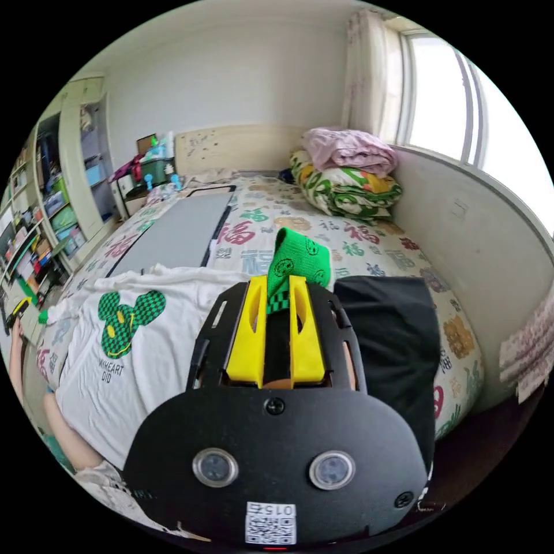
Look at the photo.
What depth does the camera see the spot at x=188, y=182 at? Somewhere near 1.99 meters.
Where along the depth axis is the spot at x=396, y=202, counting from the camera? The camera is 1.35 meters from the spot at x=396, y=202.
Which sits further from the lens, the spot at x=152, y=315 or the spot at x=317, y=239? That would be the spot at x=317, y=239.
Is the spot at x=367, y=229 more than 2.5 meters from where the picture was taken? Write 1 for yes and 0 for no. 0
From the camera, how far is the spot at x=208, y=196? 1.57 meters, roughly.
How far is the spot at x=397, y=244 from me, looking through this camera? Looks like 1.17 meters.
